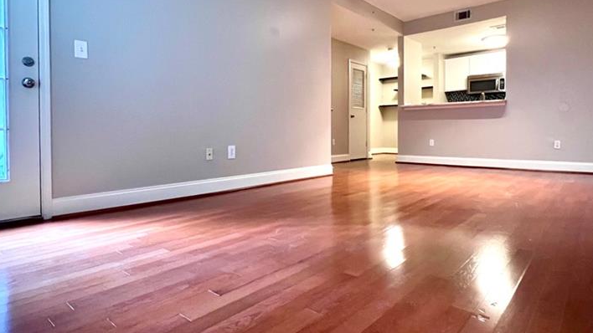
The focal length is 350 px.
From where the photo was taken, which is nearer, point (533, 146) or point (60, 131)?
point (60, 131)

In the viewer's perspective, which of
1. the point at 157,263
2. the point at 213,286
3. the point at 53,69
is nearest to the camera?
the point at 213,286

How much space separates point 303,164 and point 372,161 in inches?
102

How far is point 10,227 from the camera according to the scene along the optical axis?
76.8 inches

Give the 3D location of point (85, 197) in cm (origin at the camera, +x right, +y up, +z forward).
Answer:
(-134, -19, 224)

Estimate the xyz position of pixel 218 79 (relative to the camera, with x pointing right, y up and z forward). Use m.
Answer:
(-0.66, 0.74, 2.88)

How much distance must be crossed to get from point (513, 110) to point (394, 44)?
96.3 inches

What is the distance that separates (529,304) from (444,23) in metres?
5.11

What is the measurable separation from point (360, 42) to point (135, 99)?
4.75 meters

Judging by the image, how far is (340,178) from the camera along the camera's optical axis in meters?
3.94

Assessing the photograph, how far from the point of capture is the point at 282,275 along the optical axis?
1.28m

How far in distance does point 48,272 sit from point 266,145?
2.23m

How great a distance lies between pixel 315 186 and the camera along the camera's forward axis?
332cm

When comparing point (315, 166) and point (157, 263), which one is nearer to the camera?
point (157, 263)

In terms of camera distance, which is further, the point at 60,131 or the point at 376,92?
the point at 376,92

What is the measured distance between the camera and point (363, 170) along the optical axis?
4810 millimetres

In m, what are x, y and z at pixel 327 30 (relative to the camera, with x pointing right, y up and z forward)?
(0.36, 1.61, 3.99)

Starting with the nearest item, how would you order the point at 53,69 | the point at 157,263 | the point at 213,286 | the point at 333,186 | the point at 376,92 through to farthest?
the point at 213,286, the point at 157,263, the point at 53,69, the point at 333,186, the point at 376,92

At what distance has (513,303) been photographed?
106 centimetres

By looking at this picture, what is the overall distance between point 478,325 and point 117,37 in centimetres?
250

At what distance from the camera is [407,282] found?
121cm

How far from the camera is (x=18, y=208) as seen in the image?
6.55 feet

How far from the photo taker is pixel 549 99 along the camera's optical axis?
14.5ft
